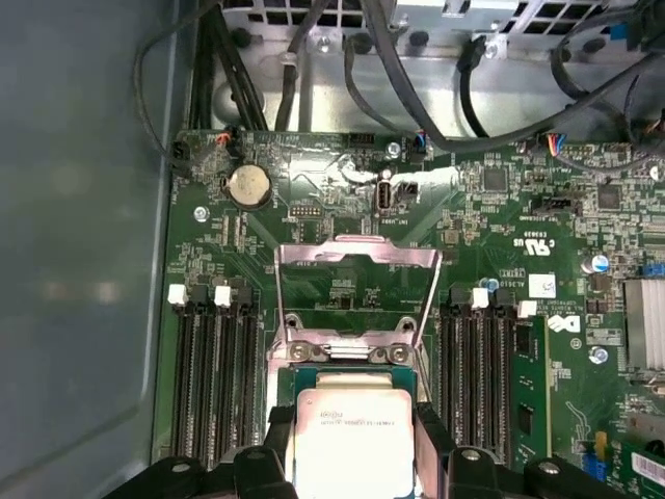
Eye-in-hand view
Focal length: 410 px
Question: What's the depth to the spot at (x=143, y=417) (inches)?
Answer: 7.3 in

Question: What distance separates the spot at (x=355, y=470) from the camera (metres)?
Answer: 0.143 m

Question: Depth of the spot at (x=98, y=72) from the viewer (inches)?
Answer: 5.6 in

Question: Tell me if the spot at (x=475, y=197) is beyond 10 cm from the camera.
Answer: Yep

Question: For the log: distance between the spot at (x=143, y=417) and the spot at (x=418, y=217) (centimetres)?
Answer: 15.9 cm

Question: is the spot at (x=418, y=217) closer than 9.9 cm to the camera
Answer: Nope

